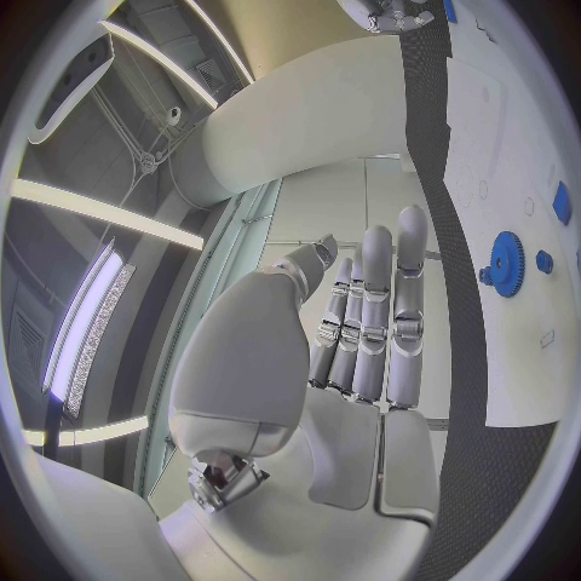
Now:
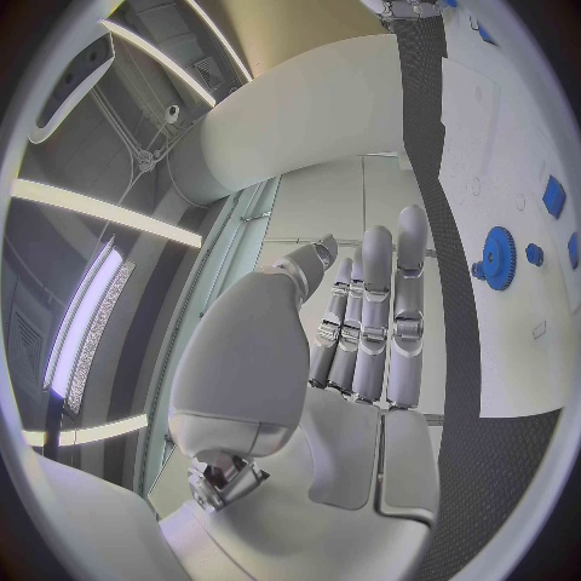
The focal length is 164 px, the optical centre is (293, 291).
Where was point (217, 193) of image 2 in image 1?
[219, 195]
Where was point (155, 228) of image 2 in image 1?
[157, 230]
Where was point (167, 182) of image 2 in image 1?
[169, 184]
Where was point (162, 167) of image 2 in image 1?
[164, 169]
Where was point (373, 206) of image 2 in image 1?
[375, 208]
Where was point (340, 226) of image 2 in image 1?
[343, 229]
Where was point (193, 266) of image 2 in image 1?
[194, 269]
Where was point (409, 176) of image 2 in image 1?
[412, 177]
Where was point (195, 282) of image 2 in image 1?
[197, 284]
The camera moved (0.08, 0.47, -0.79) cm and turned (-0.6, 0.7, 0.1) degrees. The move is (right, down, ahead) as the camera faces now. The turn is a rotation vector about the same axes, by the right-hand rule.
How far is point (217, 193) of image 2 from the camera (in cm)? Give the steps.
Match in image 1: (219, 195)
Lens distortion: too large to triangulate
Estimated depth ≈ 162.2 cm
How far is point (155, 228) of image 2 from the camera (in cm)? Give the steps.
Match in image 1: (157, 230)
Lens distortion: too large to triangulate
Estimated depth ≈ 94.9 cm
